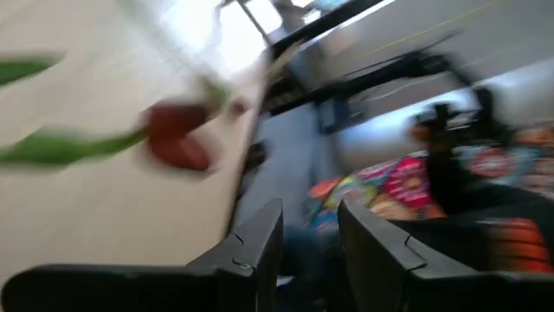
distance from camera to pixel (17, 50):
0.335 metres
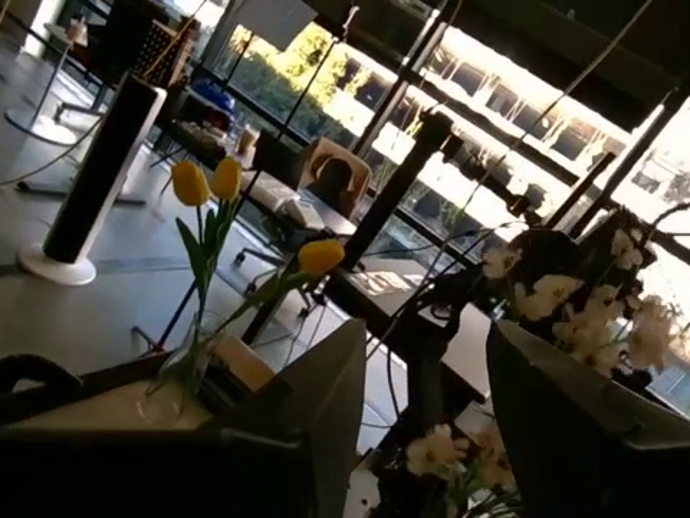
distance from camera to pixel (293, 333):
2.695 metres
